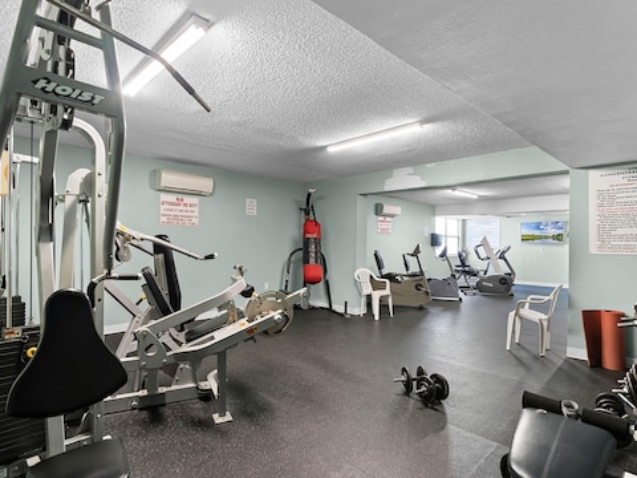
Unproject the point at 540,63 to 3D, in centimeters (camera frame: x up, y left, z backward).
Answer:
(84, -105, -163)

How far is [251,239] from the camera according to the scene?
18.8 feet

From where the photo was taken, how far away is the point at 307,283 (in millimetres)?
5848

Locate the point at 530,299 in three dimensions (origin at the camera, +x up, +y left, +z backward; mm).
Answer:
(-668, -2338, -3795)

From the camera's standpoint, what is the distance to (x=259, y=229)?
19.2 ft

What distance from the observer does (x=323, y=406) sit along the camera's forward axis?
8.14ft

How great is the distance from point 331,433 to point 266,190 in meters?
4.47

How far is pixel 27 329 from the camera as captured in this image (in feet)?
5.58

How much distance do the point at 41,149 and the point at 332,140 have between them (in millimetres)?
2875

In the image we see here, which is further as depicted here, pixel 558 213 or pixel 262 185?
pixel 558 213

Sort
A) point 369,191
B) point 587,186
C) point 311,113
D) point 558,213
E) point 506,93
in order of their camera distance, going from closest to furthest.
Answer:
point 506,93 → point 311,113 → point 587,186 → point 369,191 → point 558,213

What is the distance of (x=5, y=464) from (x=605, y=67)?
3.47 meters

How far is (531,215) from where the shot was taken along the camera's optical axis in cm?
1024

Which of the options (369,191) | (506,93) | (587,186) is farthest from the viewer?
(369,191)

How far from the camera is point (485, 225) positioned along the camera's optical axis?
11.2m

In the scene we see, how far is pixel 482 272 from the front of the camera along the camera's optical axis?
34.0ft

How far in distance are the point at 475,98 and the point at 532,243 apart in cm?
985

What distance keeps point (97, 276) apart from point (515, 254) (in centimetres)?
1137

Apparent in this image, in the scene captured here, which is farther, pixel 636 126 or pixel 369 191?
pixel 369 191

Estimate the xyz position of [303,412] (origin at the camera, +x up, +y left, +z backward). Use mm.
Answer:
(-1235, 113, -2397)

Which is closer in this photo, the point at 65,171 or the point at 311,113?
the point at 311,113

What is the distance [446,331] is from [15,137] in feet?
19.4

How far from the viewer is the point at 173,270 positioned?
8.91 feet
